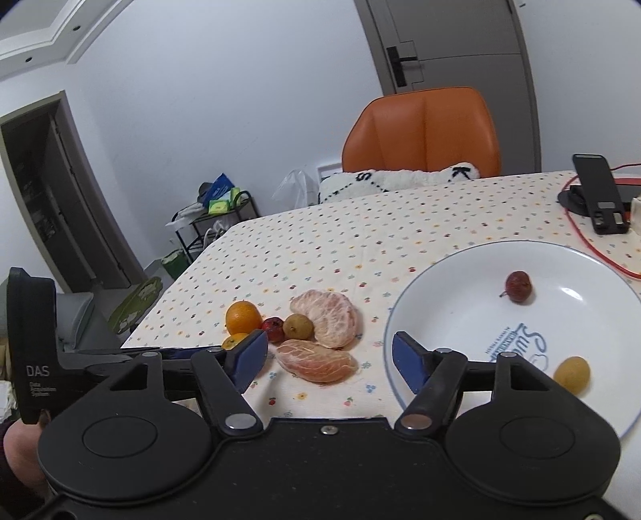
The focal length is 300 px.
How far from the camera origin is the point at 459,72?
4.136 ft

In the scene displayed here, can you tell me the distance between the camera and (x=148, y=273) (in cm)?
250.8

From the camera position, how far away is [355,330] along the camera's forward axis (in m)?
0.25

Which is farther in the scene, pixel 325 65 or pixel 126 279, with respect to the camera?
pixel 126 279

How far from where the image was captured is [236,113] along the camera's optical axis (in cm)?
166.6

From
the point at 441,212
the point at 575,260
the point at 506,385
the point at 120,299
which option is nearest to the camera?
the point at 506,385

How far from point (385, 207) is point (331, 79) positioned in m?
1.37

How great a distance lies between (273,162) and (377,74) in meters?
0.86

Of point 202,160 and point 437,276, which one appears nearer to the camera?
point 437,276

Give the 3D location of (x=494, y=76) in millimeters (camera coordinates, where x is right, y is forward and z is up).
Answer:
(905, 1212, 1030)

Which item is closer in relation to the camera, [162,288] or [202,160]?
[202,160]

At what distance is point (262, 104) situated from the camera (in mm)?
1607

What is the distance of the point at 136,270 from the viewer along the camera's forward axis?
2403mm

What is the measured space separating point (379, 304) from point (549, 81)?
1.56 m

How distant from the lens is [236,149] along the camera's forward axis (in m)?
1.81

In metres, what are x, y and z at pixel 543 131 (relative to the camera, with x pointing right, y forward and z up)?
(1.203, 1.240, 0.750)

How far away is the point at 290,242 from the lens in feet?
1.53

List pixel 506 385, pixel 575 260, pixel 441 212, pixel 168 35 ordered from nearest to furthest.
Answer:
pixel 506 385, pixel 575 260, pixel 441 212, pixel 168 35

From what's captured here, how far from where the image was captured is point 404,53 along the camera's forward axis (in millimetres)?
1271

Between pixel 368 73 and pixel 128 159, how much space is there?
2008mm

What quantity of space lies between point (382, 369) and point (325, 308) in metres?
0.08

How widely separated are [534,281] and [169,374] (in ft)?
0.89

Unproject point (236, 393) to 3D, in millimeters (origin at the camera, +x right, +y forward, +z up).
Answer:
(-23, 67, -32)
